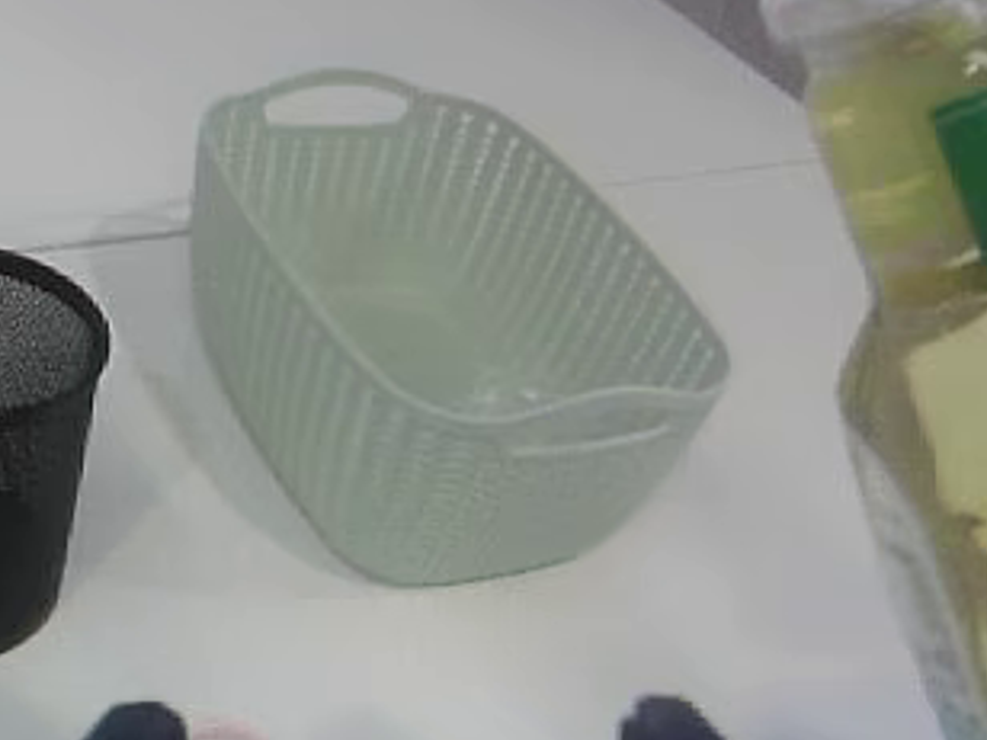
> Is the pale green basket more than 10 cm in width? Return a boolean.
true
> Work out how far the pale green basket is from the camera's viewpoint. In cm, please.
69.4
